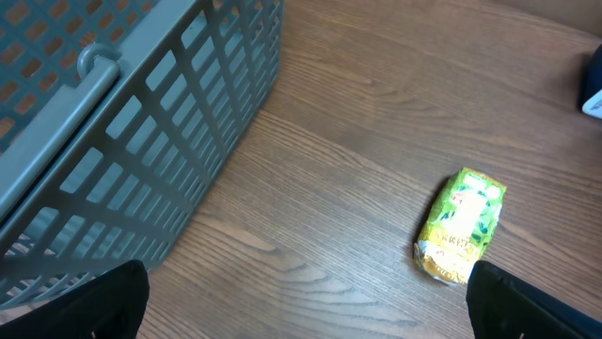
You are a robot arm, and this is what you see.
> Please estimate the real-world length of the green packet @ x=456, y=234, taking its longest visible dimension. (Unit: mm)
139 millimetres.
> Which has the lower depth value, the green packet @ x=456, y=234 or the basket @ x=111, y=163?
The basket.
